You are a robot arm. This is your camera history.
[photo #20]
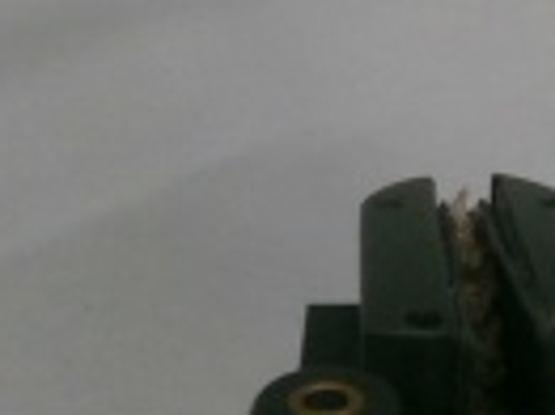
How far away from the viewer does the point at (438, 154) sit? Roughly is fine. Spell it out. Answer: Fifteen centimetres
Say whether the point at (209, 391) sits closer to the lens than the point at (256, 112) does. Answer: Yes
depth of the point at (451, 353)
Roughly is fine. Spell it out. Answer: Eight centimetres
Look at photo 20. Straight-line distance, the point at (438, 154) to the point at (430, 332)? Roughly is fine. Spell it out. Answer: Eight centimetres
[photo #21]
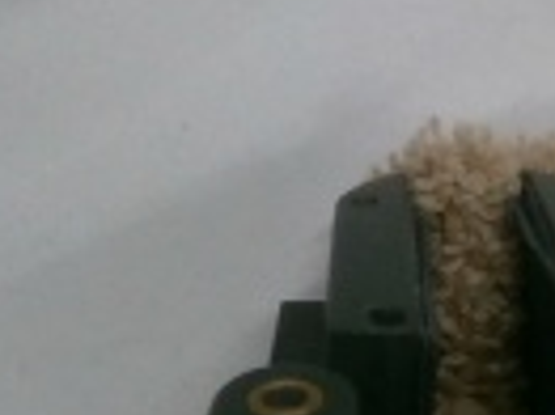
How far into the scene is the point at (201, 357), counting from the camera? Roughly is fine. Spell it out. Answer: Eleven centimetres
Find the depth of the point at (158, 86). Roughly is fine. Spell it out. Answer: Twelve centimetres
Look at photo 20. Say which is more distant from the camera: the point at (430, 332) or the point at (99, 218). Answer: The point at (99, 218)
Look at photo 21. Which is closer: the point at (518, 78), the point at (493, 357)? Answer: The point at (493, 357)
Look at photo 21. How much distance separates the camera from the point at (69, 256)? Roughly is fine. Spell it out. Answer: Eleven centimetres
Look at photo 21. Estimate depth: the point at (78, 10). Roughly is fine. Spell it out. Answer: Thirteen centimetres
